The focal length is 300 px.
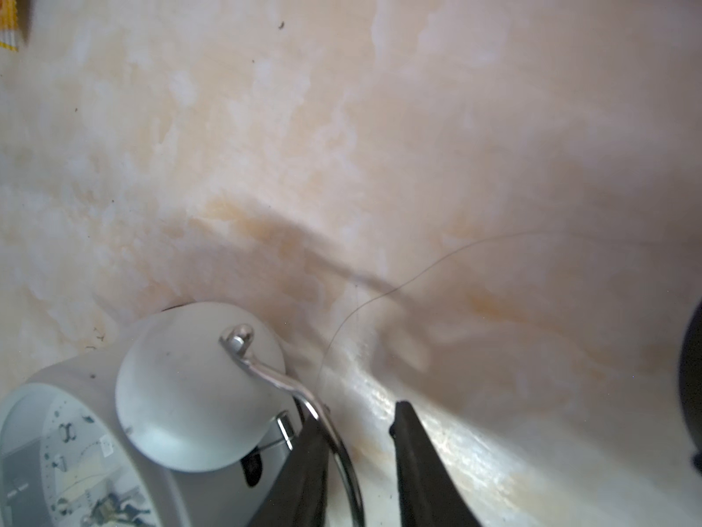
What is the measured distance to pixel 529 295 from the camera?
0.301ft

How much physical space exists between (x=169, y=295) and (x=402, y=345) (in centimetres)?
12.0

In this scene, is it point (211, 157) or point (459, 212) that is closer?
point (459, 212)

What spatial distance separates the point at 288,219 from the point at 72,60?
16.0 centimetres

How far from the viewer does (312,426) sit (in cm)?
8.4

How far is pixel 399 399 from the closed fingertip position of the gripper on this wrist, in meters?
0.021

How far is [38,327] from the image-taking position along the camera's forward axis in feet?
0.671

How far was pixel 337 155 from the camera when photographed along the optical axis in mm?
111

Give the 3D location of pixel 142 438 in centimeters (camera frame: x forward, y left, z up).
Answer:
(8.4, 5.6, -4.4)

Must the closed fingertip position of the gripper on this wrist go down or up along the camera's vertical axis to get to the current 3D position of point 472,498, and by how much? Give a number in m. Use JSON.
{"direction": "down", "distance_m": 0.030}

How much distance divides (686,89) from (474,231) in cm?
6.2

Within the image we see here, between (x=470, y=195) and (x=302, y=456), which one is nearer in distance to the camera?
(x=302, y=456)

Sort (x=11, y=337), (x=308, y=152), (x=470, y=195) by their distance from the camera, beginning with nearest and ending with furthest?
(x=470, y=195)
(x=308, y=152)
(x=11, y=337)

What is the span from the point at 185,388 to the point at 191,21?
143mm

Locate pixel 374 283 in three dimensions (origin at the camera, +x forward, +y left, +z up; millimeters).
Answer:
(111, -9, -7)

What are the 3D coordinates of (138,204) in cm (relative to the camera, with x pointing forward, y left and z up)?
(15.6, 10.9, 2.8)

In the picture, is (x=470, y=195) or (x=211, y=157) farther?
(x=211, y=157)

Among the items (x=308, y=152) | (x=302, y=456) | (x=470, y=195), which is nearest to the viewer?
(x=302, y=456)

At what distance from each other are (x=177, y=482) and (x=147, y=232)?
0.112 m

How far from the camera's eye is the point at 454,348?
10.3 cm

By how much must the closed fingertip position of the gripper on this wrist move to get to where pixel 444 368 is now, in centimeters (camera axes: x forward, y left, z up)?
(0.8, -2.9, 1.3)

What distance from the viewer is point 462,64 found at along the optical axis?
9.2 centimetres

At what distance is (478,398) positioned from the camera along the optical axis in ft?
0.332

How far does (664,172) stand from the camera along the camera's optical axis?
7.6cm

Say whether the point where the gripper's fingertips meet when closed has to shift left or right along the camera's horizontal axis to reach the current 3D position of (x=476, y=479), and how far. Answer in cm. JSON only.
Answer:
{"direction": "right", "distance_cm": 4.0}

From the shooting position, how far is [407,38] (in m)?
0.097

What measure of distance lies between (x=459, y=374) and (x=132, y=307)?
169 millimetres
